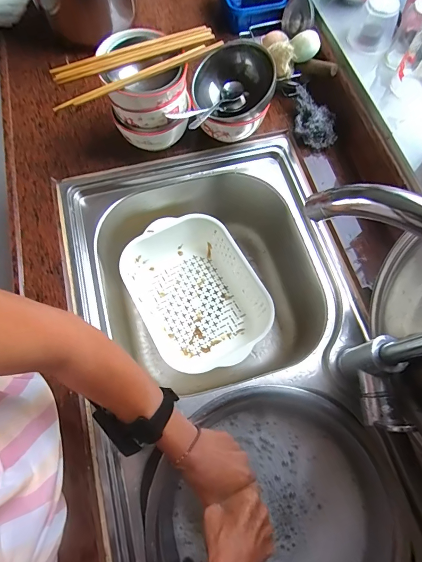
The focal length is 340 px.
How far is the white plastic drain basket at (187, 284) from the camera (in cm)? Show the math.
Edges: (149, 225), (239, 363)
Real size ≈ 32.7 cm
Size in the image = √((239 - 149)² + (363 - 225)²) = 165 px
Distance from the camera = focal length × real size / size in the image = 340 × 32.7 / 165 = 67.4 cm
